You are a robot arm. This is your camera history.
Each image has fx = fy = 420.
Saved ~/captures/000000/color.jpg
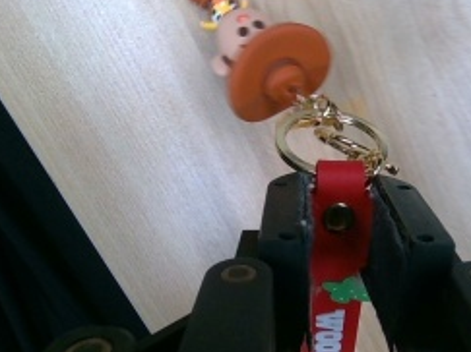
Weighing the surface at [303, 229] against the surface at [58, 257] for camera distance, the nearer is the surface at [303, 229].
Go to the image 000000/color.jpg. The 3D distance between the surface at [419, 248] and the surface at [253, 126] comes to 137 mm.
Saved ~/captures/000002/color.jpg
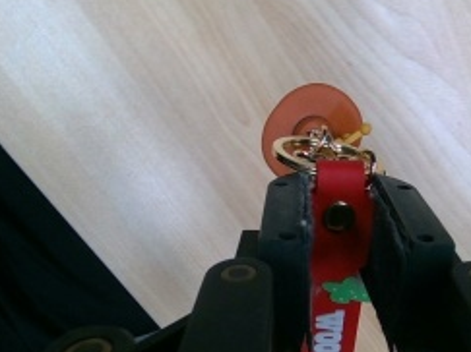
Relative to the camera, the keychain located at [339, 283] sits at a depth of 108 mm.
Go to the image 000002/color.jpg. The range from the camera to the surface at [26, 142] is 296 mm.
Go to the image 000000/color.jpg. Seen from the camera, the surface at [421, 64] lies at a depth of 183 mm.
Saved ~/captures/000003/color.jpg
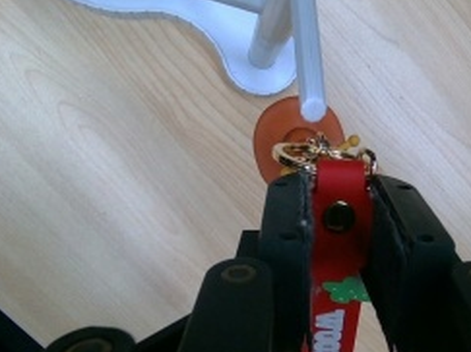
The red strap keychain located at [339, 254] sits 103 mm from the camera.
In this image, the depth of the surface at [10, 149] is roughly 332 mm.
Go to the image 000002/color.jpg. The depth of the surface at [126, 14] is 277 mm.
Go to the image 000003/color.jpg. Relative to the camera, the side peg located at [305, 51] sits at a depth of 126 mm.
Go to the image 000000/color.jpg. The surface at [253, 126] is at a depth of 200 mm.
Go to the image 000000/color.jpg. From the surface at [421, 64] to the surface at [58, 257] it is 228 mm.
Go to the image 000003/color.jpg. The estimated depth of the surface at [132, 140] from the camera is 329 mm.
